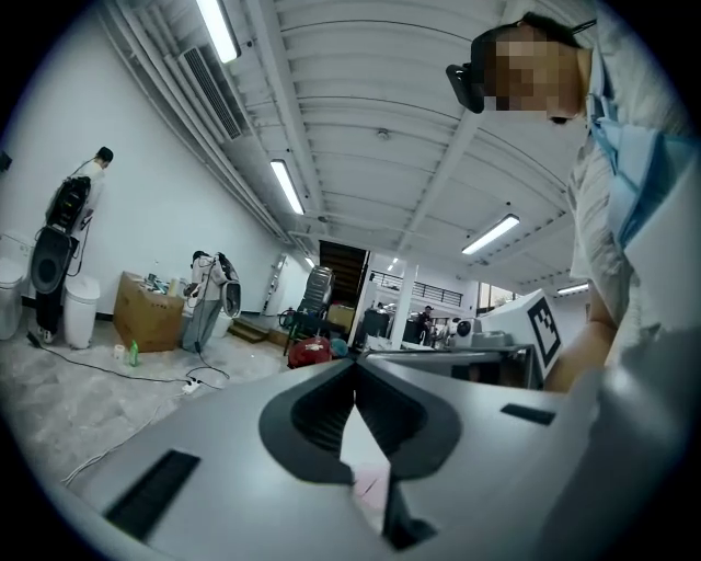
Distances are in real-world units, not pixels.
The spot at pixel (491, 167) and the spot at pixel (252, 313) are 5841 millimetres apart.
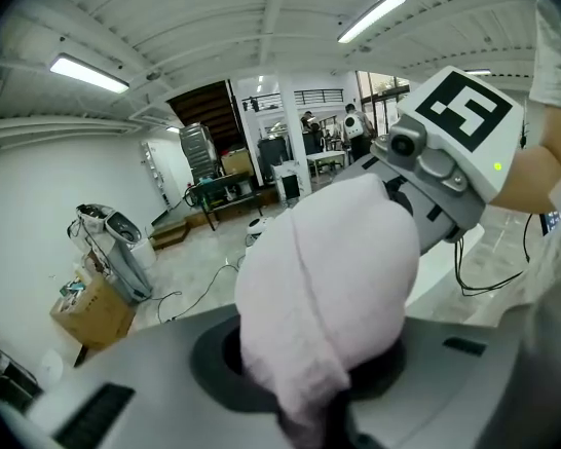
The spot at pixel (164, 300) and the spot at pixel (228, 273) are 861 millimetres apart.
